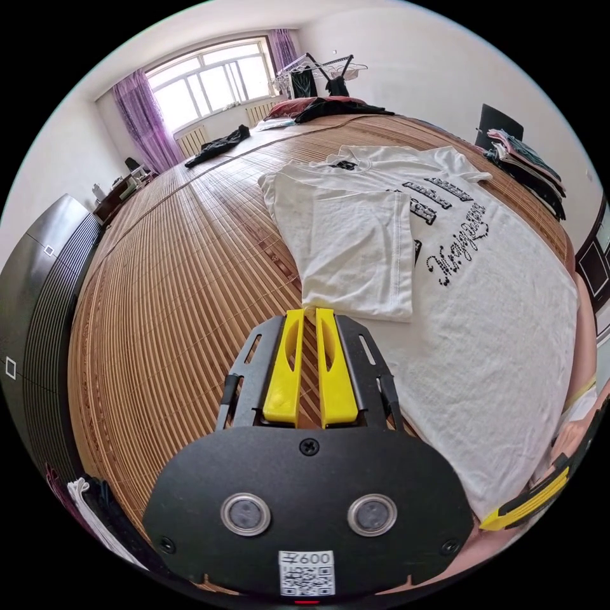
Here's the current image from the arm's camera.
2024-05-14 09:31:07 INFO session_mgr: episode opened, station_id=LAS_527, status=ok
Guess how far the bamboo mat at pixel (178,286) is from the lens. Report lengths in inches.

16

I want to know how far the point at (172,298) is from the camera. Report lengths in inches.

16

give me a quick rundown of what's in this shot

A fisheye view of a bedroom where a black gripper with yellow jaws is at a partly folded white printed T-shirt on a brown slatted mat, with piles of clothes, a window and purple curtains behind.

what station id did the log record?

The station id is LAS_527.

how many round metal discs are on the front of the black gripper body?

There are two.

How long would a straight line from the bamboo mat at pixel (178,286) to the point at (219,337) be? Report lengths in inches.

9

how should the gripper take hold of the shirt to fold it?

Pinch just the edge of the fabric and move it slowly so the cloth doesn't bunch up.

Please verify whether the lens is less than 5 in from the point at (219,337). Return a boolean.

false

